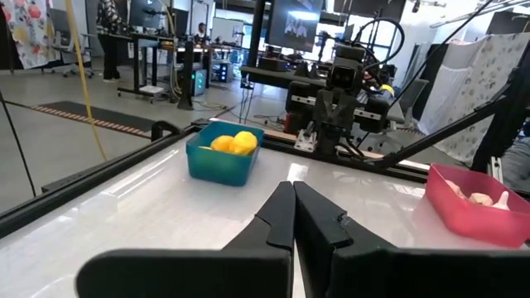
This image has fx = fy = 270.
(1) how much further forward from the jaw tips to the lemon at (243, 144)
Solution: 388 mm.
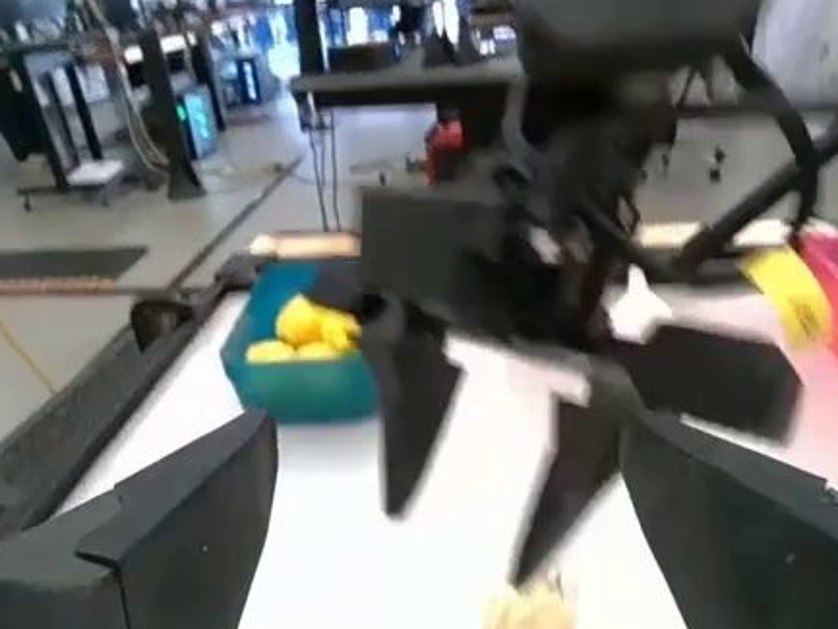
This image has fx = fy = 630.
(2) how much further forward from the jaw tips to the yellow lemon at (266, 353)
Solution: 390 mm.
